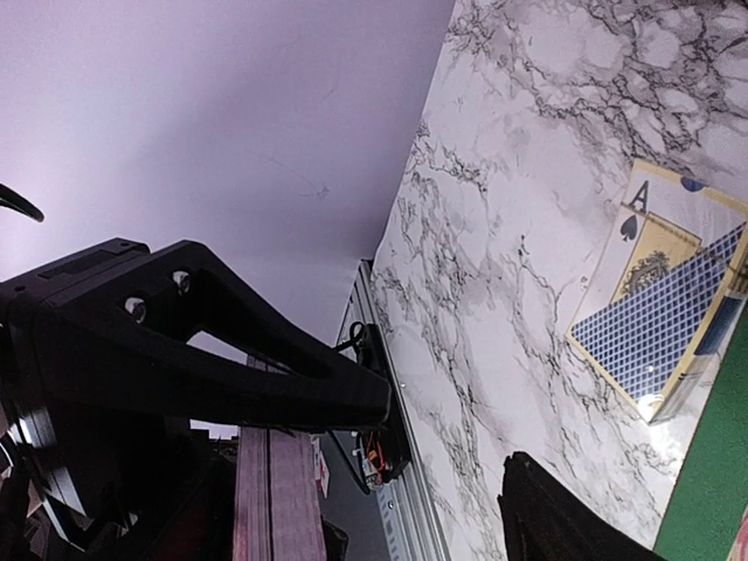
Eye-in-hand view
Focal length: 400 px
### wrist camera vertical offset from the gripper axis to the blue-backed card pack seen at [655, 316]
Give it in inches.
0.7 up

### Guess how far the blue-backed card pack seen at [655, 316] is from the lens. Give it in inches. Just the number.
5.0

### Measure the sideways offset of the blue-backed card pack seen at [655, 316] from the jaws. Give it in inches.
4.4 right

